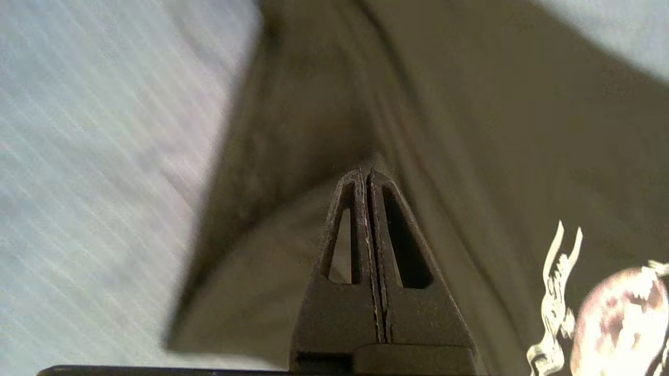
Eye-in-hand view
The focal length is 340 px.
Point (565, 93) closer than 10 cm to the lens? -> No.
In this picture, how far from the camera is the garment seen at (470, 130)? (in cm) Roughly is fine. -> 24
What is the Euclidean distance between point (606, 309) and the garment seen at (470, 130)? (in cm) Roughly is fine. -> 21
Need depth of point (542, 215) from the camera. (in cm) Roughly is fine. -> 27
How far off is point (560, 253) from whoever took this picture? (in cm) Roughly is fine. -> 28
